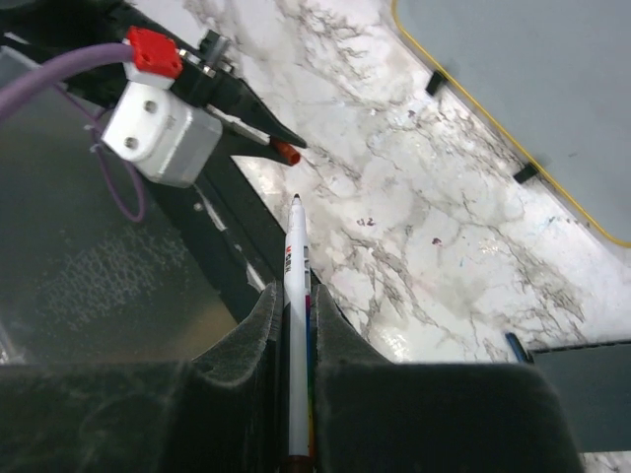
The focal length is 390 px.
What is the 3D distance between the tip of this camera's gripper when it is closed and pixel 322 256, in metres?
0.332

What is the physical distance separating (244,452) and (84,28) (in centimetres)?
23.5

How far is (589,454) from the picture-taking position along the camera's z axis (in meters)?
0.398

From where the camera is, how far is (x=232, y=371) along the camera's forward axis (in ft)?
0.222

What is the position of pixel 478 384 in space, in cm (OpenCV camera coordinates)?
(1.4, 1.3, 3.3)

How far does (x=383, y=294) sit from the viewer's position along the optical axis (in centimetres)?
46.0

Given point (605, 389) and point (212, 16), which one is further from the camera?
point (212, 16)

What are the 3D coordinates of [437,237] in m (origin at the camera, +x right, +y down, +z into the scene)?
(0.136, -0.002, 0.443)

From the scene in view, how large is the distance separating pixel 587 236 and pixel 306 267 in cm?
37.9

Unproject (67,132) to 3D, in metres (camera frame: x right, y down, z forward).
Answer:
(-0.388, -0.165, 0.591)

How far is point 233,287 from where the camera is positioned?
0.511m

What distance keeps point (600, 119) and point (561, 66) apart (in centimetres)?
5.1

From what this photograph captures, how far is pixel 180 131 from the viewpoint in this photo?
0.178 metres

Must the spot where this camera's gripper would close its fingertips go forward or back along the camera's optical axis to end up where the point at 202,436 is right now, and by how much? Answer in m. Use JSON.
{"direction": "back", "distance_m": 0.101}

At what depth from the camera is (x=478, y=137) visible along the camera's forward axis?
432 millimetres

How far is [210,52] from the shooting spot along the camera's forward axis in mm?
227

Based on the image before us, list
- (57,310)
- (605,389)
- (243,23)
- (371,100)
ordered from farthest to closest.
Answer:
(57,310) > (243,23) > (371,100) > (605,389)

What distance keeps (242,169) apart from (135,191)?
0.169 metres

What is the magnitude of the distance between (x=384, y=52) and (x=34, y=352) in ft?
2.257

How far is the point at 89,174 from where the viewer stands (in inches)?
22.79

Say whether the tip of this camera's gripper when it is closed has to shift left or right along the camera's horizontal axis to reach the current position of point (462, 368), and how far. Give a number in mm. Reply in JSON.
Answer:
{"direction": "right", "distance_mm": 19}

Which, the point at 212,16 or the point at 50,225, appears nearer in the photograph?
the point at 212,16

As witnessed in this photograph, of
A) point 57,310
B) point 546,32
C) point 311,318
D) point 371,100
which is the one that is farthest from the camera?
point 57,310

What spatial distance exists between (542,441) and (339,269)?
445 mm

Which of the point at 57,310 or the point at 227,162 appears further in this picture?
the point at 57,310

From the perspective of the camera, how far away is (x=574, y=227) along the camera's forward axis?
1.328ft

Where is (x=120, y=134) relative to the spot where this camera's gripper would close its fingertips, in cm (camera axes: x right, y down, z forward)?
(-8.9, -7.0, 3.5)
